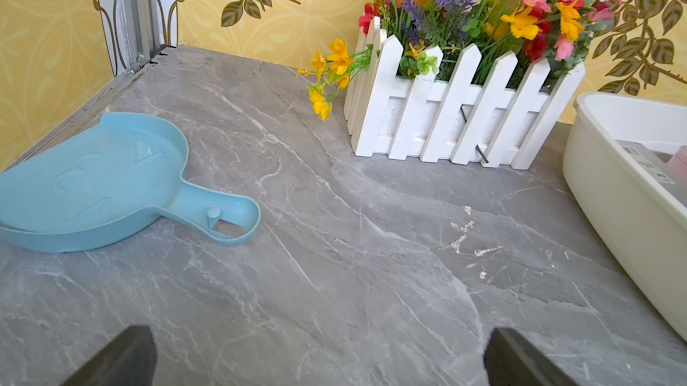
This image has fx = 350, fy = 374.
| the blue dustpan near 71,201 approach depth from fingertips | 0.154 metres |
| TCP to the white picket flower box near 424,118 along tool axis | 0.261 metres |
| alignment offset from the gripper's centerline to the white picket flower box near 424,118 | 0.110 metres right; 0.046 metres down |
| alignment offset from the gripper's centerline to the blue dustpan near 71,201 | 0.180 metres left; 0.064 metres down |
